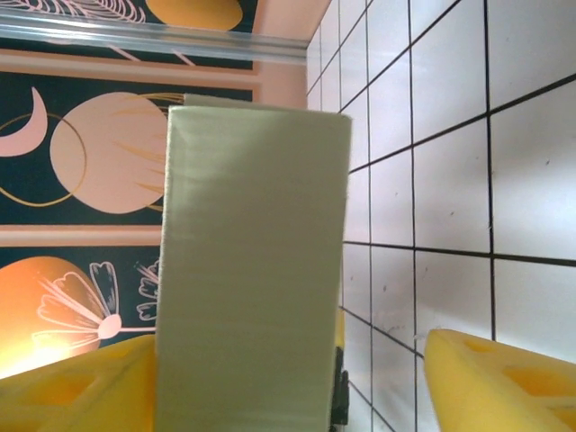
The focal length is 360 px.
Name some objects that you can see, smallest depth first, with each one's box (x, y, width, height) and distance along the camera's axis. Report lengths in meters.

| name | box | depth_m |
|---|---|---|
| clear plastic tube | [0, 9, 308, 56] | 0.693 |
| botanical wall poster | [0, 247, 159, 131] | 0.712 |
| botanical wall poster | [0, 72, 252, 153] | 0.727 |

